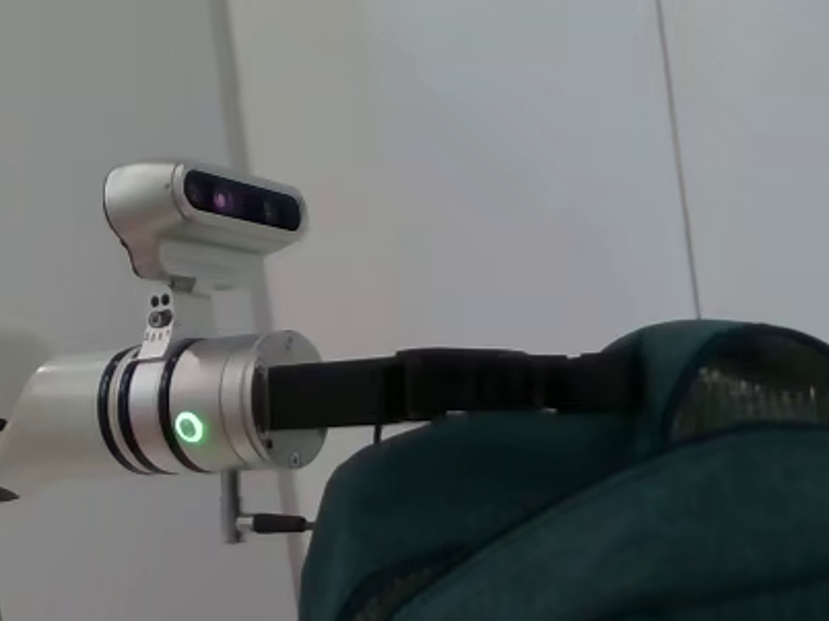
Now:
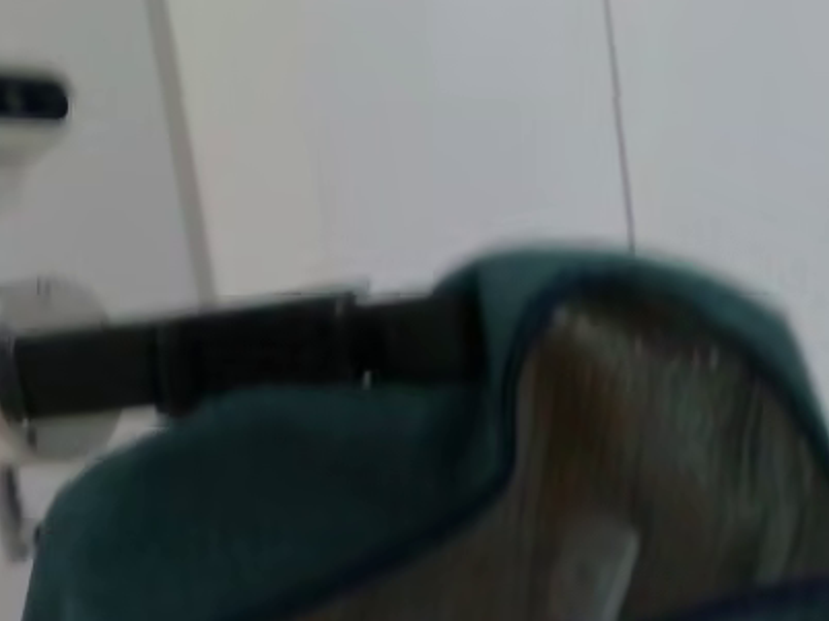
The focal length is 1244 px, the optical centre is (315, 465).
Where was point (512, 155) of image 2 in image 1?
[592, 267]
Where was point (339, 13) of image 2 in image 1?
[428, 155]
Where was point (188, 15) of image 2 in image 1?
[275, 165]
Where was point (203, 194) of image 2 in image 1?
[282, 322]
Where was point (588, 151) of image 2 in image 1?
[663, 259]
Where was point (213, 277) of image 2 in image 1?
hidden
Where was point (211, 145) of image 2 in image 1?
[293, 277]
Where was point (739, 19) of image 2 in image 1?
[795, 144]
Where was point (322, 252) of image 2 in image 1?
hidden
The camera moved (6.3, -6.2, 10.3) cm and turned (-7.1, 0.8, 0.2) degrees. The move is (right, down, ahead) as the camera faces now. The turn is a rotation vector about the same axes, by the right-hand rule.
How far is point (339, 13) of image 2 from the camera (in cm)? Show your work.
Match in image 1: (428, 155)
Lens distortion: small
Corrected for the turn = (428, 155) rotated by (7.1, -0.8, -0.2) degrees = (413, -15)
Shift in x = 413 - 339 = 74 px
Pixels from centre = 413 - 315 = 98 px
Depth = (focal length * move right - pixels from centre * move ahead) / shift = (1244 * 6.3 - 98 * 10.3) / 74 = (7837.2 - 1009.4) / 74 = 6827.8 / 74 = 92.3 cm
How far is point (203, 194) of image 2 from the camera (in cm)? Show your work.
Match in image 1: (282, 322)
Lens distortion: small
Corrected for the turn = (282, 322) rotated by (7.1, -0.8, -0.2) degrees = (263, 163)
Shift in x = 263 - 203 = 60 px
Pixels from centre = 263 - 315 = -52 px
Depth = (focal length * move right - pixels from centre * move ahead) / shift = (1244 * 6.3 - (-52) * 10.3) / 60 = (7837.2 - (-535.6)) / 60 = 8372.8 / 60 = 139.5 cm
